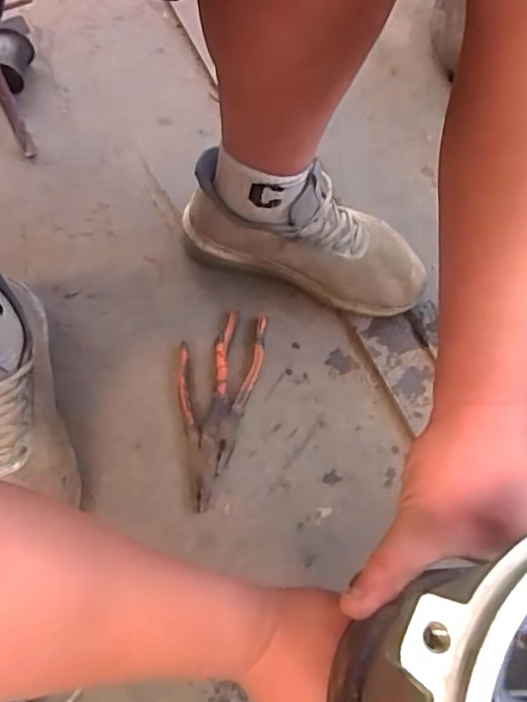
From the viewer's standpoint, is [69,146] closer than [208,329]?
No

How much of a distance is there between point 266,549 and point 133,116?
0.64 metres

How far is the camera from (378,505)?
1.924 feet

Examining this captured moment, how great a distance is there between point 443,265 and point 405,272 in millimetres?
309

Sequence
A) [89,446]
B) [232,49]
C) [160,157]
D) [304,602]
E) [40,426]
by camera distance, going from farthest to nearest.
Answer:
[160,157] → [89,446] → [40,426] → [232,49] → [304,602]

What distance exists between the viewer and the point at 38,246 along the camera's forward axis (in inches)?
27.59

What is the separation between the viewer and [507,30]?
0.949 ft

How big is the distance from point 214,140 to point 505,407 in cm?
65.7

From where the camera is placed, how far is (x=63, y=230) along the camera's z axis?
71.6 centimetres

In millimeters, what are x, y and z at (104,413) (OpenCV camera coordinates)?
(-175, 69, 602)

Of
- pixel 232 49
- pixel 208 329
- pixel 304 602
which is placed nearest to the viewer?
pixel 304 602

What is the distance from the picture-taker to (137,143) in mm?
788

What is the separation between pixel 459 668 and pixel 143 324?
0.56 meters

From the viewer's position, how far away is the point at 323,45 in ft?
1.21

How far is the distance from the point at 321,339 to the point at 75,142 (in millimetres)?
468

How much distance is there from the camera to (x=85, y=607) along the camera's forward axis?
0.24m

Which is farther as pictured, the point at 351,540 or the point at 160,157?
the point at 160,157

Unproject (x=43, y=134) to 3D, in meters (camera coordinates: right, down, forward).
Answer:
(-0.319, -0.315, 0.795)

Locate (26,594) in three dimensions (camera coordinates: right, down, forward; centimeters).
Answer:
(-9.8, 10.0, 22.5)

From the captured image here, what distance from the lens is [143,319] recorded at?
66.4cm

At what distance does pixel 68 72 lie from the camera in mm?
861

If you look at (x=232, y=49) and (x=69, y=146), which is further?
(x=69, y=146)

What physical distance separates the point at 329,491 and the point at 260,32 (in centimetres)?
43.4
